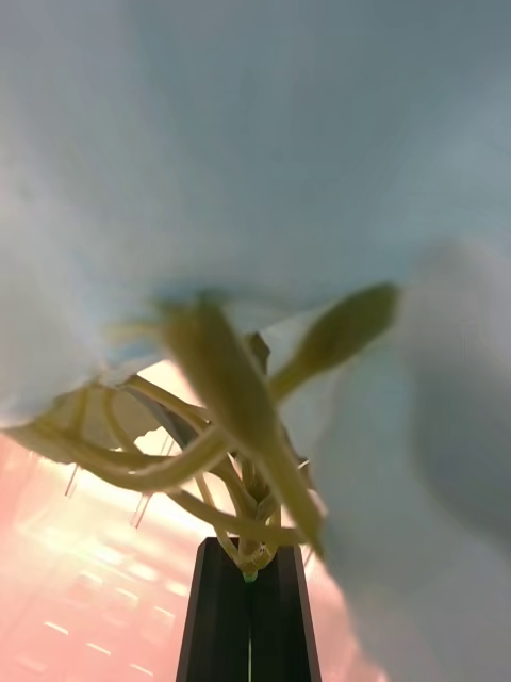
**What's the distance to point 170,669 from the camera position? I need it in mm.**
225 millimetres.

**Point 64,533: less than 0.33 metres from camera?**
Yep.

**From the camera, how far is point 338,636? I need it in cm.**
26.3 centimetres.

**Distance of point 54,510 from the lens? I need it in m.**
0.264 metres.

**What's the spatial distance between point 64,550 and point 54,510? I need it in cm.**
2.5 centimetres.

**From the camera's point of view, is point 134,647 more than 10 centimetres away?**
Yep.

